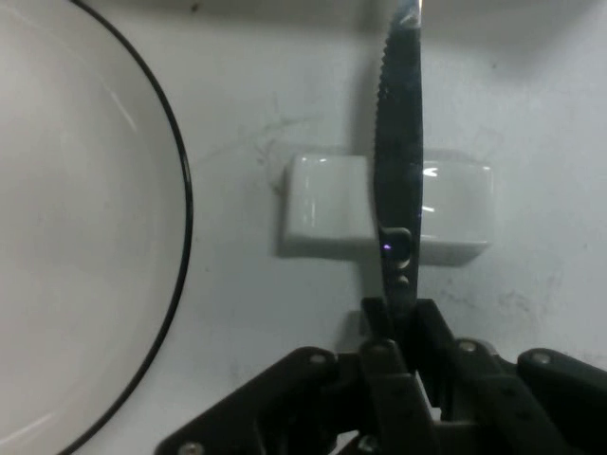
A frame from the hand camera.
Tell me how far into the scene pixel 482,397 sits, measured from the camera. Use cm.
10.9
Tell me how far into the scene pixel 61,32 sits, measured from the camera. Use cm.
20.6
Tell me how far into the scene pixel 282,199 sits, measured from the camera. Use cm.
21.0
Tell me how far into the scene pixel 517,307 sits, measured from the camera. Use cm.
20.5
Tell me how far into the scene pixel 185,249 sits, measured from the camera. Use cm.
19.3
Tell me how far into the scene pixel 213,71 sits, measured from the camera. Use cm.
21.8
